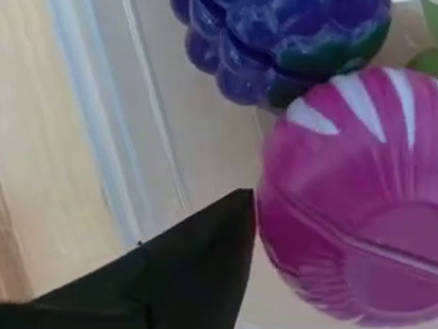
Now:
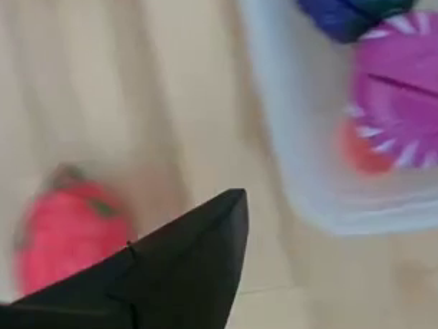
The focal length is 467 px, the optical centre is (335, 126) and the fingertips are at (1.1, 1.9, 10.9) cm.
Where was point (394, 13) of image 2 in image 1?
[348, 70]
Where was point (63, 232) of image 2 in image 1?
out of view
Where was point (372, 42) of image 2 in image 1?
[310, 138]
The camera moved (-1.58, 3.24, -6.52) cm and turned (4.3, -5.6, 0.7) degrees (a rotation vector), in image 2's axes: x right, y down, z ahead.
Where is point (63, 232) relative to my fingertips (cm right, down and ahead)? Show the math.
Match in image 1: out of view, so can't triangulate
Depth by eye ≈ 20.2 cm
Right of the camera = (x − centre x) × depth / focal length = (63 − 335) × 20.2 / 467 = -11.8 cm
Down from the camera = (y − centre y) × depth / focal length = (232 − 126) × 20.2 / 467 = 4.6 cm
From the fingertips = (right, down, depth) − fingertips = (-11.8, 4.6, 20.2) − (1.1, 1.9, 10.9) = (-12.9, 2.7, 9.3) cm
Between the fingers? no
